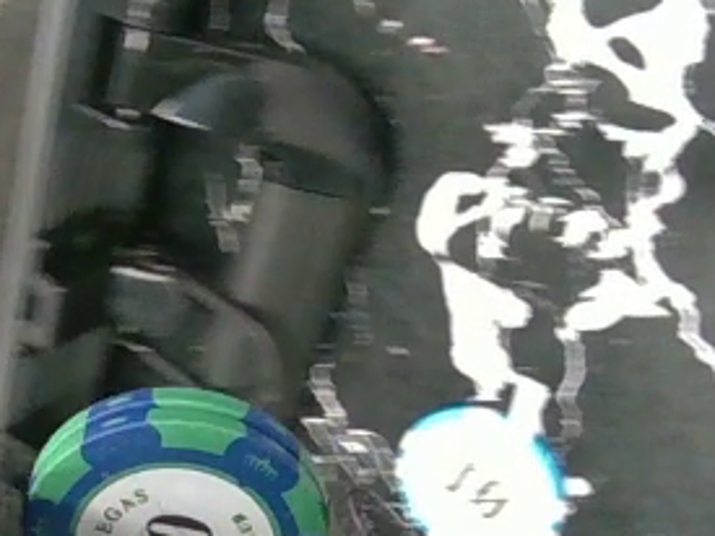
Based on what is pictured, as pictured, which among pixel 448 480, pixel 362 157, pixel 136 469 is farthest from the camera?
pixel 448 480

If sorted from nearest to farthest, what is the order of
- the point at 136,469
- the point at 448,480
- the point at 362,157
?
the point at 136,469
the point at 362,157
the point at 448,480

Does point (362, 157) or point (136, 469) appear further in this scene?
point (362, 157)

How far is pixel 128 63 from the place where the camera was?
22.5 cm

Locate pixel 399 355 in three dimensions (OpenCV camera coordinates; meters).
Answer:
(0.009, 0.021, 0.269)

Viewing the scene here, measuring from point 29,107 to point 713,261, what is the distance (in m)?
0.140

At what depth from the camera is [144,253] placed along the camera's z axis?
0.874 ft

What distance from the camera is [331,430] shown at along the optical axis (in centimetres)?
28.6

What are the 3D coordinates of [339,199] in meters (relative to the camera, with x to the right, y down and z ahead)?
(-0.004, -0.014, 0.245)

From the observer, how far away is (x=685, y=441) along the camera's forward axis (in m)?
0.239

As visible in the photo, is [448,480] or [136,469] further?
[448,480]

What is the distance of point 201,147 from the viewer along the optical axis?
0.900 ft

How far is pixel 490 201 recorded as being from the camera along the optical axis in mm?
246

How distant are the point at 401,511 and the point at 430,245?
7.1 cm

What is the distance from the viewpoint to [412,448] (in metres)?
0.273

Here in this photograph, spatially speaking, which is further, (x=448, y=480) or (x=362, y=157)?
(x=448, y=480)

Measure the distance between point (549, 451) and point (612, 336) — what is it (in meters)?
0.032

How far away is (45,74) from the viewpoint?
0.227 m

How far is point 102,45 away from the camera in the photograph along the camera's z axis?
0.735ft

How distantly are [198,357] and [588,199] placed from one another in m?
0.099

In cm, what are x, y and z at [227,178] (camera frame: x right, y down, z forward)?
(-3.2, -2.1, 27.6)

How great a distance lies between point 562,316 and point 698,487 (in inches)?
1.79
